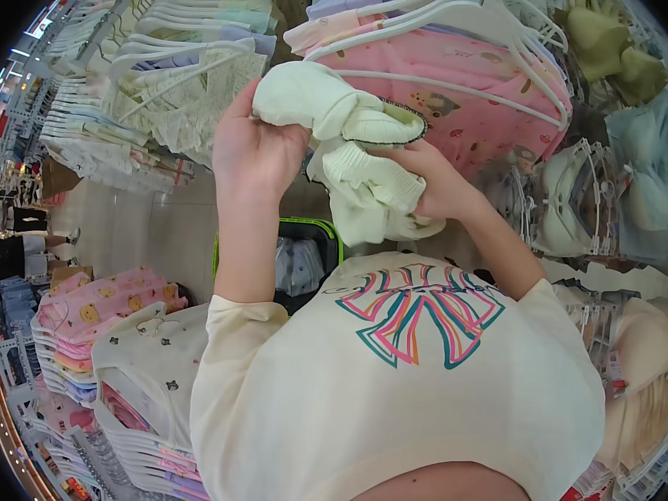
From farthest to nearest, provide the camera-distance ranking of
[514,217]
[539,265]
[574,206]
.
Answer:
[514,217] → [574,206] → [539,265]

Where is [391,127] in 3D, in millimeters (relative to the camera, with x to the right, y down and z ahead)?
(36, -78, 146)

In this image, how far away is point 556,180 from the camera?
0.465 m

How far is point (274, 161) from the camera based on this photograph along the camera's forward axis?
17.7cm

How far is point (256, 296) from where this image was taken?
0.257m

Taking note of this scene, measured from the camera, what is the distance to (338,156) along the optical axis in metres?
0.165

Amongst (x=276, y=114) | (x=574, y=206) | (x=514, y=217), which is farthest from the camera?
(x=514, y=217)

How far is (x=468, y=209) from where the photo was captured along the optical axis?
0.240m

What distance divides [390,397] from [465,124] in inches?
16.12

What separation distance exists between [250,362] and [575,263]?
1228mm

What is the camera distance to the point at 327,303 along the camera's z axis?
0.769ft

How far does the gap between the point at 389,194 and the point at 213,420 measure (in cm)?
22.8

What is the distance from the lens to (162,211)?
1560 millimetres

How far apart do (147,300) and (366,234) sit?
95.6 cm

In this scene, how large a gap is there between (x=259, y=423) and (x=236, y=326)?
123 millimetres

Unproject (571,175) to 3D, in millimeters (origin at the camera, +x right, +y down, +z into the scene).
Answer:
(625, -209, 438)

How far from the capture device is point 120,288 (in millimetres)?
728

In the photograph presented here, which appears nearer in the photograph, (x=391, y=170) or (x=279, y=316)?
(x=391, y=170)

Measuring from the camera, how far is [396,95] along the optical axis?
12.91 inches

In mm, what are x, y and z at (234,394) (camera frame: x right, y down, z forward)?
(-81, 114, 171)

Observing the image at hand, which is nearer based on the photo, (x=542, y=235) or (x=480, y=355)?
(x=480, y=355)

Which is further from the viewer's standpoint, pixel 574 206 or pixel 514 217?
pixel 514 217

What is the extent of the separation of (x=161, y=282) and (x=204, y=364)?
96.9cm
